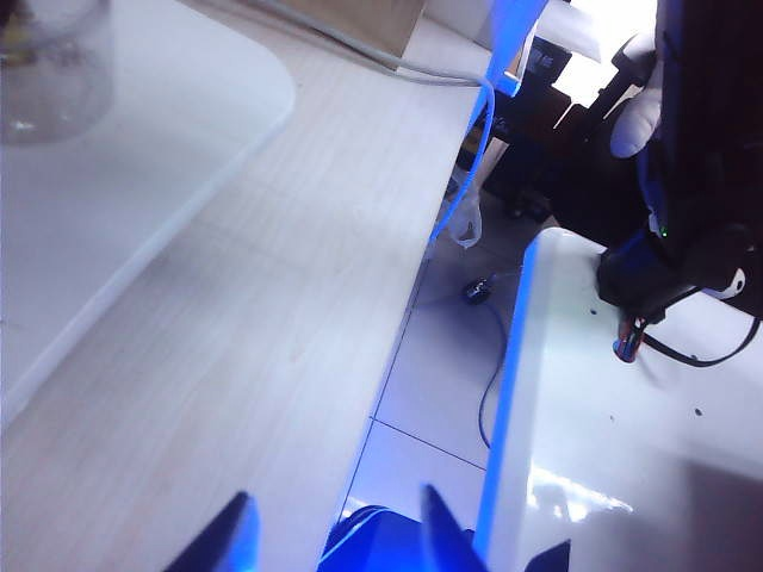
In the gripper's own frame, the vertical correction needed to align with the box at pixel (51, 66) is 4.0 cm up.
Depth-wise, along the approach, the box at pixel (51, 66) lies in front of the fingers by 26.4 cm.
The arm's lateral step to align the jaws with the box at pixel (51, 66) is 18.6 cm left.
